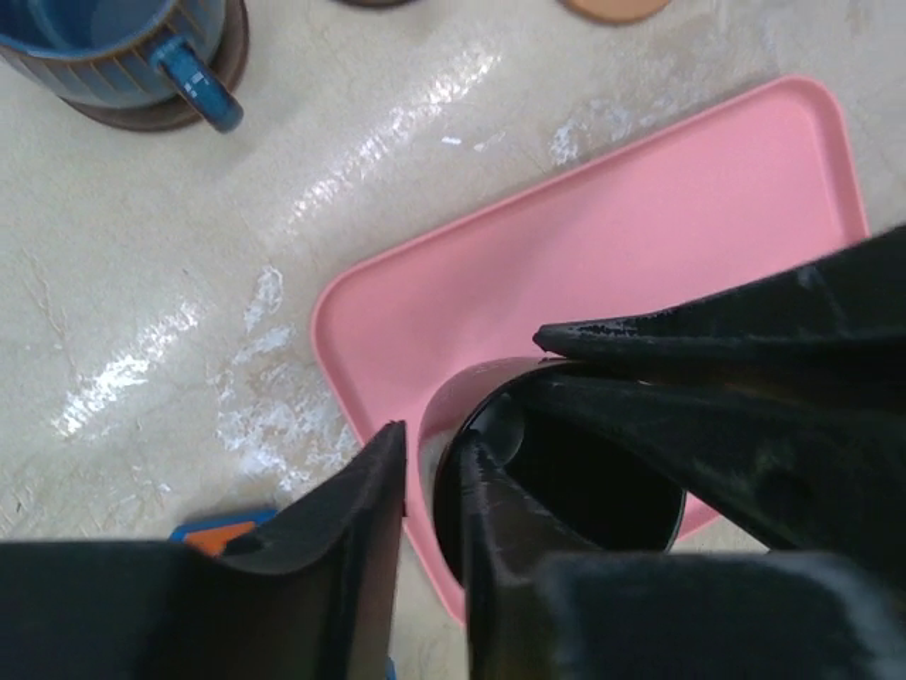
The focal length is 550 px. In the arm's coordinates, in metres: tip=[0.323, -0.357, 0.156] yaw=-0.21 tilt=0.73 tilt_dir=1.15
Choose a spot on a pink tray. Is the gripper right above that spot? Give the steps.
Pink tray: pixel (738, 194)
Going straight down, the gripper lands at: (393, 357)
Error right in the picture: about 0.190 m
Error up in the picture: about 0.087 m
Picture right, in the arm's axes = (cos(yaw), sin(yaw)) = (cos(-0.21), sin(-0.21)) = (0.978, -0.208)
Picture up, in the arm's axes = (-sin(yaw), cos(yaw)) = (0.208, 0.978)
Move = error right * picture right + error up * picture up = 0.190 * (0.978, -0.208) + 0.087 * (0.208, 0.978) = (0.204, 0.046) m
Target = tip + move = (0.323, -0.357) + (0.204, 0.046) = (0.527, -0.311) m
Distance to move = sqrt(0.204^2 + 0.046^2) = 0.209 m
Lined up (within 0.02 m)? 0.209 >= 0.02, so no
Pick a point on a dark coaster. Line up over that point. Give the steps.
Dark coaster: pixel (171, 114)
Going straight down, the gripper lands at: (393, 357)
Error right in the picture: about -0.095 m
Error up in the picture: about 0.110 m
Picture right, in the arm's axes = (cos(yaw), sin(yaw)) = (cos(-0.21), sin(-0.21)) = (0.978, -0.208)
Picture up, in the arm's axes = (-sin(yaw), cos(yaw)) = (0.208, 0.978)
Move = error right * picture right + error up * picture up = -0.095 * (0.978, -0.208) + 0.110 * (0.208, 0.978) = (-0.070, 0.127) m
Target = tip + move = (0.323, -0.357) + (-0.070, 0.127) = (0.253, -0.230) m
Distance to move = sqrt((-0.070)^2 + 0.127^2) = 0.145 m
Lined up already (within 0.02 m)? 0.145 >= 0.02, so no
